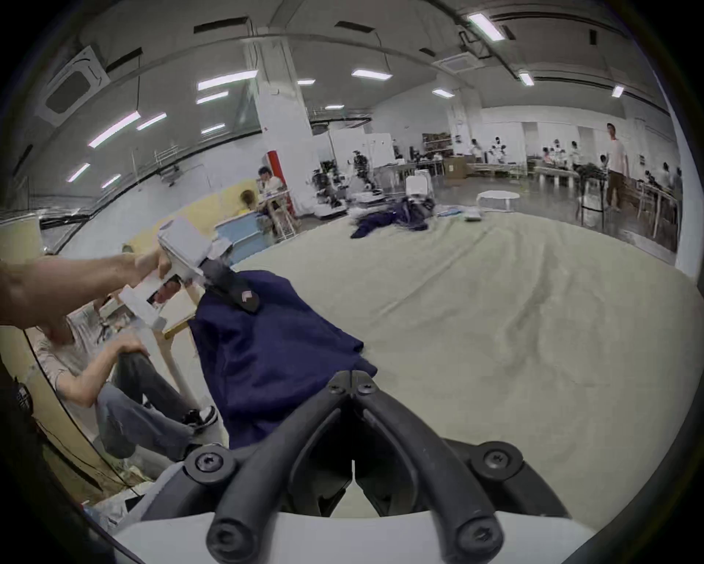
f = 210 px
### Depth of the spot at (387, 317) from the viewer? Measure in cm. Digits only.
36.0

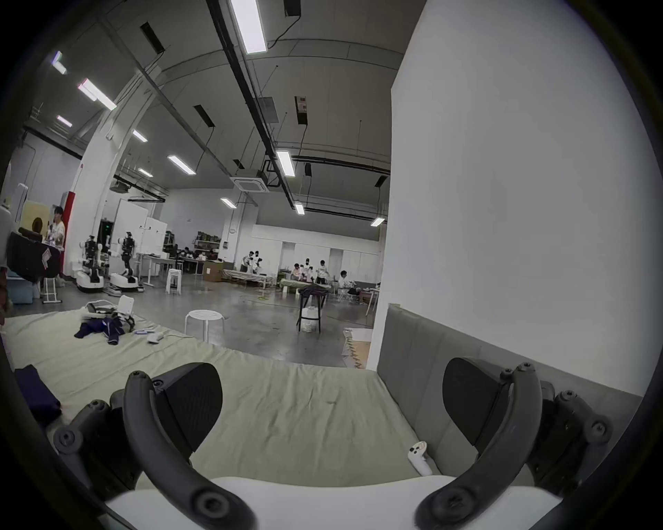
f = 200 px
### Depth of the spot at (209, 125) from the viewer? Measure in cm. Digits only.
481.6

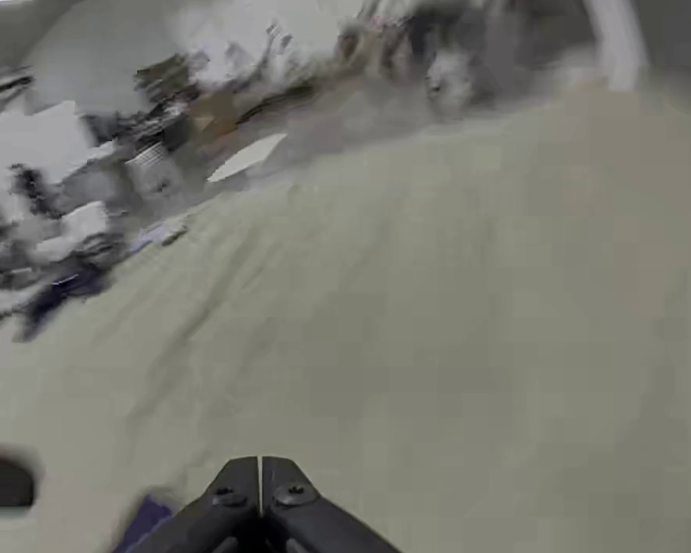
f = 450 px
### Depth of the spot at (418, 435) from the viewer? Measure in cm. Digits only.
32.5

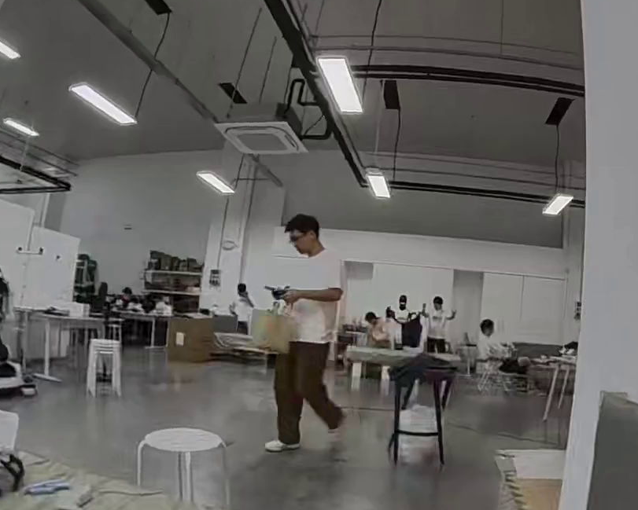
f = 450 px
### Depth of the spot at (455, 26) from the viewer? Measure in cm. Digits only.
601.6

